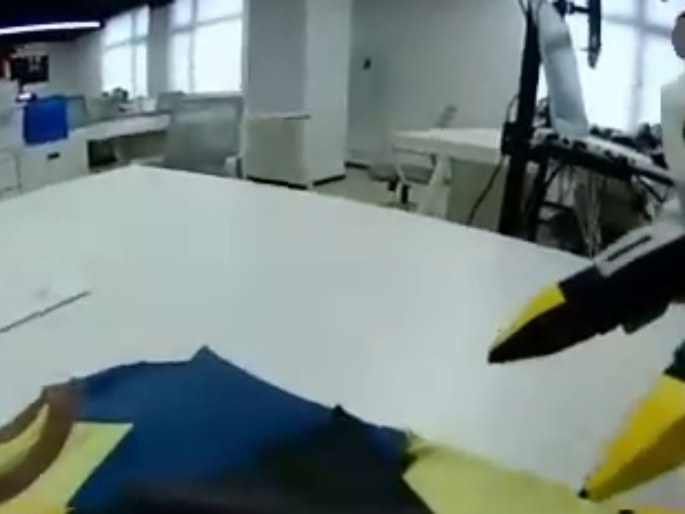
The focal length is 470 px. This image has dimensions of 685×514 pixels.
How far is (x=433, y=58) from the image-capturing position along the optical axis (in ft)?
14.459

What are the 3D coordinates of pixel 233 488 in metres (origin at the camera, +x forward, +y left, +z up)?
(0.192, 0.051, -0.105)

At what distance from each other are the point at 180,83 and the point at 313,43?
244.5 centimetres

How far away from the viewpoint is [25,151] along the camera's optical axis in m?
1.866

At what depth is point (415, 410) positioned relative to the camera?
264 mm

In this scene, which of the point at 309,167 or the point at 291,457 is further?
the point at 309,167

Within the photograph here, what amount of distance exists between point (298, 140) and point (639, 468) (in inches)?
156.06

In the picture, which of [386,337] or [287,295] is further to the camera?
[287,295]

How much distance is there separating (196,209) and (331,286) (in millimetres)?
340

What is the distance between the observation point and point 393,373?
11.86 inches

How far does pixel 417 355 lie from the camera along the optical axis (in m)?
0.324

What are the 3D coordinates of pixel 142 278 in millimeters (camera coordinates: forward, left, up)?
(434, 197, -16)

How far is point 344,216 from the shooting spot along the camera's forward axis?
0.662m

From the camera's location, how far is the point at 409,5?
172.10 inches

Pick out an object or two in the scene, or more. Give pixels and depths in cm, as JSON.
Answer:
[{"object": "white pillar", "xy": [298, 45], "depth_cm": 393.8}, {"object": "white table", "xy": [280, 269], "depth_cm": 46.5}]

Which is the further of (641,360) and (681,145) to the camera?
(641,360)

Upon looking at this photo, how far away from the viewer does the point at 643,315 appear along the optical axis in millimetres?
200

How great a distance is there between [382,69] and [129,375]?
16.172ft
